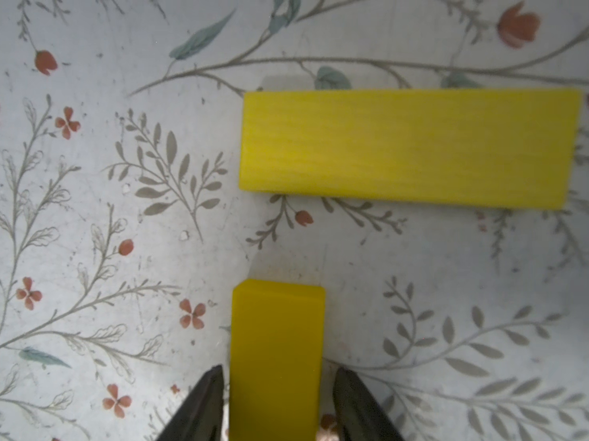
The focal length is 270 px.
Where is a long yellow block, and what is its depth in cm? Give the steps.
Pixel: (478, 147)
Endpoints: (242, 136), (573, 149)
Size in the image = sqrt((573 - 242)^2 + (149 - 136)^2) = 331 px
Real size ≈ 8.8 cm
Depth = focal length * real size / size in the image = 270 * 8.8 / 331 = 7.2 cm
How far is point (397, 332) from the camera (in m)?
0.092
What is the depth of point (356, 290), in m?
0.093
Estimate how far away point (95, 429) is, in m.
0.122
